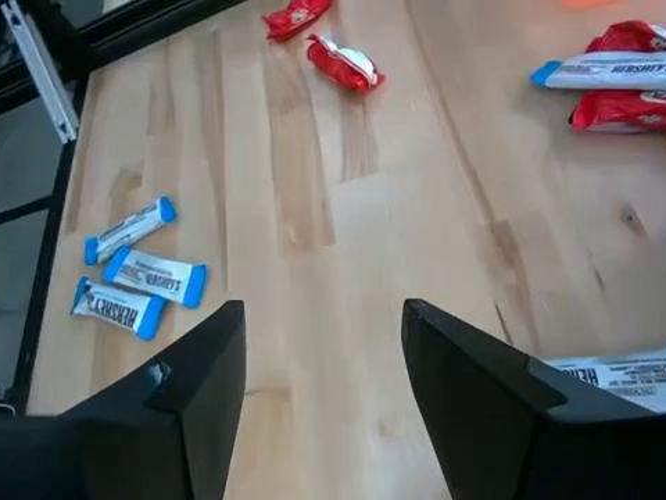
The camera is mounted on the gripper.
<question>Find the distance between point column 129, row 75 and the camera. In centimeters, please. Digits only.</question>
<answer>49.9</answer>
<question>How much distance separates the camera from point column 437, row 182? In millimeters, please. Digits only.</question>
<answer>317</answer>
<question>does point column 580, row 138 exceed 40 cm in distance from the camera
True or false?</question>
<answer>False.</answer>
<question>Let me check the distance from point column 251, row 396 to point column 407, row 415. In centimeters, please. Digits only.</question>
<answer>9.9</answer>
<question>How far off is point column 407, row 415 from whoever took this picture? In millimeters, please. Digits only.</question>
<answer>259</answer>
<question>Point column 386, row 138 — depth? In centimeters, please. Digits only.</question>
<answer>34.7</answer>
